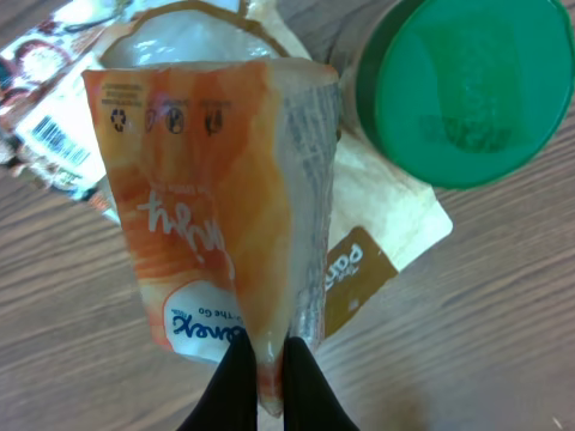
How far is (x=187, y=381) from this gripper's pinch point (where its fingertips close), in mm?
204

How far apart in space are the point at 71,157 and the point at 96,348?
0.142 meters

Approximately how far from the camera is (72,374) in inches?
10.14

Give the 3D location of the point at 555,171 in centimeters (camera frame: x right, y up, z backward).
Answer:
(15.8, 2.6, -23.0)

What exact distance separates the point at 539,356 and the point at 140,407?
294mm

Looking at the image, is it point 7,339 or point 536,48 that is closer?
point 536,48

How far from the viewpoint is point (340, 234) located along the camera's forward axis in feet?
0.650

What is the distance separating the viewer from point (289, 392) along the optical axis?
71mm

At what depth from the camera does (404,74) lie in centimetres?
11.9

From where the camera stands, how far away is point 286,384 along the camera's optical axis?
0.247 ft

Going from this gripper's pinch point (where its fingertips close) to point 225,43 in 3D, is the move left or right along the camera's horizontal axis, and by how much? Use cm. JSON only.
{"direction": "left", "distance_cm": 2.4}

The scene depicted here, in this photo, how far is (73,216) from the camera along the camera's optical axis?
213 mm

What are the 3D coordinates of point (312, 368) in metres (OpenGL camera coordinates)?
(0.005, -0.030, -0.076)

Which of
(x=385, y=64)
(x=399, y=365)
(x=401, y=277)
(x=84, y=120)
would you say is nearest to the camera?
(x=385, y=64)

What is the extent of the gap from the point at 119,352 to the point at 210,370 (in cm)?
6.2

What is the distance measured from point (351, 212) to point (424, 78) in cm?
8.7

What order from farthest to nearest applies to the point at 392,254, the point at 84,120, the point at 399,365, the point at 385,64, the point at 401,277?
the point at 399,365 > the point at 401,277 > the point at 392,254 > the point at 84,120 > the point at 385,64

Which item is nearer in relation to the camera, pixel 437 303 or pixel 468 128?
pixel 468 128

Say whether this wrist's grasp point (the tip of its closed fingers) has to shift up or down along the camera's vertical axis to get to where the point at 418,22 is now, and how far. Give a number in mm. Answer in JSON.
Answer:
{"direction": "up", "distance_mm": 91}

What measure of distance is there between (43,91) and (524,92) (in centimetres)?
17.9

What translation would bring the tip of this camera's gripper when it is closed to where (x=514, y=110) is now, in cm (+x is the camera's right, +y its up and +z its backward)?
(7.6, 6.9, -3.2)

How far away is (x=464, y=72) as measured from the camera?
0.121 metres

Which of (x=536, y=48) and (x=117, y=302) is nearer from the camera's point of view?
(x=536, y=48)

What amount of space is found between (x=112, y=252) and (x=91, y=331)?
0.061 metres

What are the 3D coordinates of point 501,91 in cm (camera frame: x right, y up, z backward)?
(6.8, 4.0, -12.4)

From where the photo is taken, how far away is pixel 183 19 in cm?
15.5

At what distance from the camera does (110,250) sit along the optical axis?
0.224m
